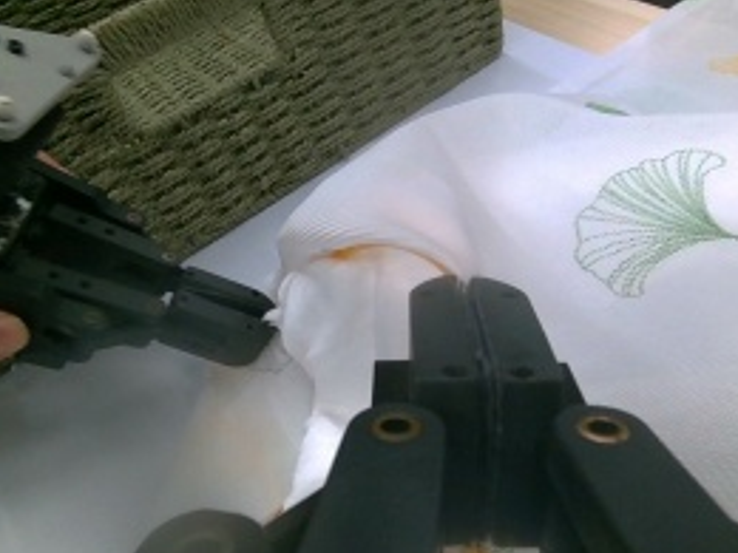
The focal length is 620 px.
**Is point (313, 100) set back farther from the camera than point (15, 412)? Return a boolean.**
True

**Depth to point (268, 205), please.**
0.356m.

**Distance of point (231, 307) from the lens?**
0.260m.

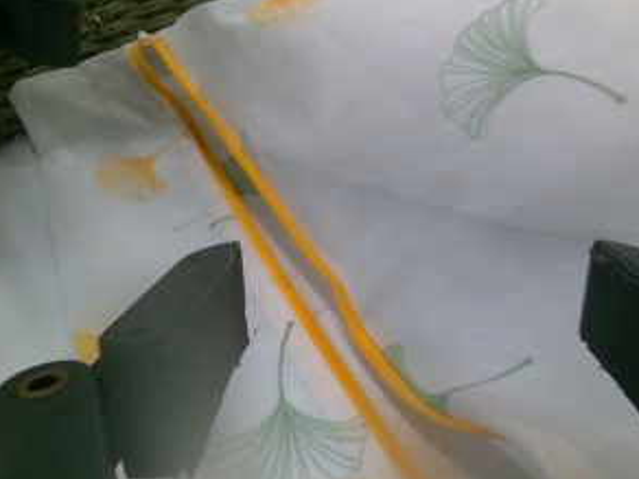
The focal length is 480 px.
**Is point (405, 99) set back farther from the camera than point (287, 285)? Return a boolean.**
True

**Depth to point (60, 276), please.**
0.227m.

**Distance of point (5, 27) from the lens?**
0.172m.

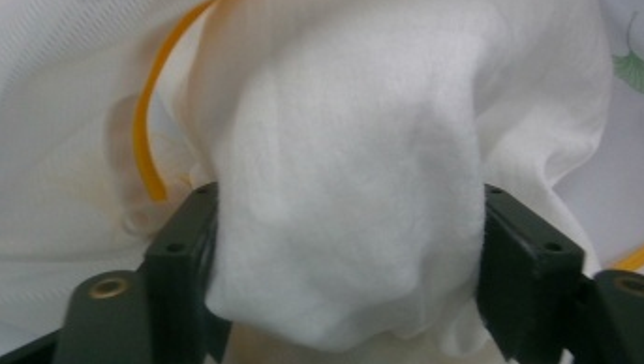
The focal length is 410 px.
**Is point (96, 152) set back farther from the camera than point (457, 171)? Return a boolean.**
True

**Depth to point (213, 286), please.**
0.075m.

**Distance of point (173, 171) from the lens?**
0.123m.

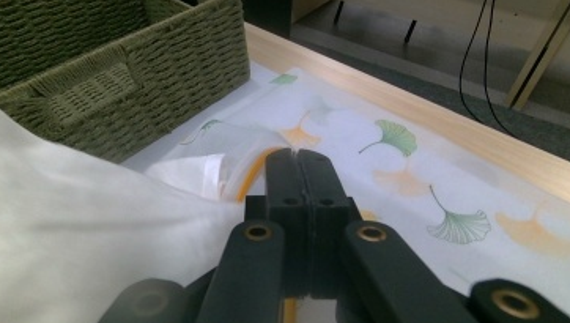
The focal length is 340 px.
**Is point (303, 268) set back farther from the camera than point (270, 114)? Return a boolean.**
False

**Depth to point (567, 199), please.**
0.322m.

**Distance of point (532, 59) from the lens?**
1.259m.

